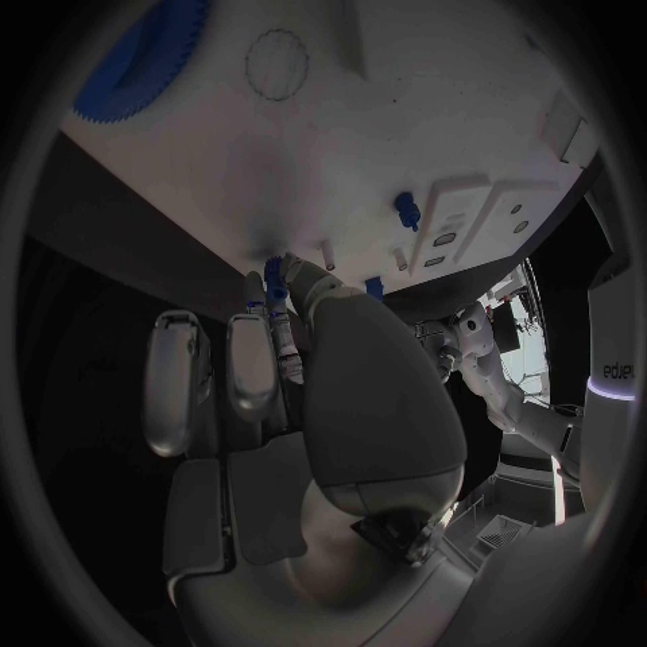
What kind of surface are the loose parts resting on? A pale, flat work surface
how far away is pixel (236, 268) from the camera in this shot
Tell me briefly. The z-distance from the camera to pixel (236, 268) is 141 millimeters.
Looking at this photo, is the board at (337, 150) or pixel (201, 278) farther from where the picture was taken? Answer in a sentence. Between pixel (201, 278) and the board at (337, 150), the one that lies farther from the camera is pixel (201, 278).
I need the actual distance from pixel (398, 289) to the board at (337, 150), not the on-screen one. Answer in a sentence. The estimated distance from the board at (337, 150) to pixel (398, 289) is 212 millimeters.
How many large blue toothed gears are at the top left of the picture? There is one large blue toothed gear at the top left.
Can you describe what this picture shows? A dark fisheye view shows a grey robot hand holding a small blue part at the edge of a pale work surface with other blue parts on it, and another robot arm is visible to the right.
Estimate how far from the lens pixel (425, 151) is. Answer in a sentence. By my estimate, pixel (425, 151) is 75 millimeters from the camera.
